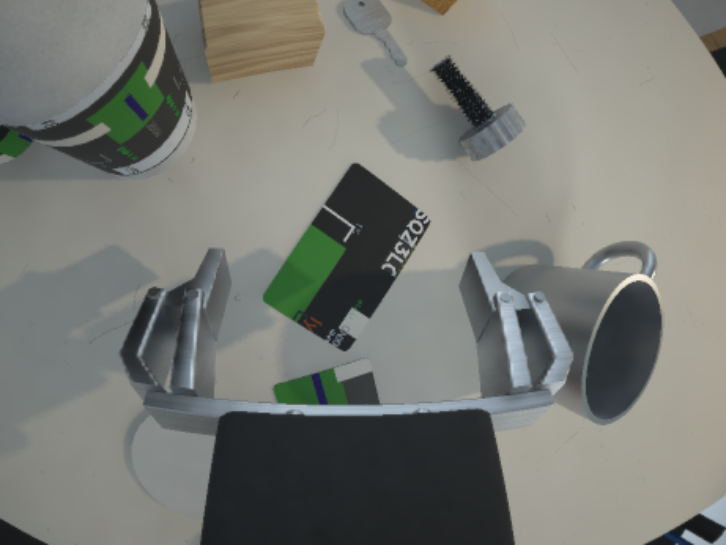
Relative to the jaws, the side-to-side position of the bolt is 7.2 cm right.
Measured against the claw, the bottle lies left.
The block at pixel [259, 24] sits 11.3 cm from the gripper's fingertips.
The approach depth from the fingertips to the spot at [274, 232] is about 3.6 cm.
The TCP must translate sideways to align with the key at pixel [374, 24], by 1.7 cm right.
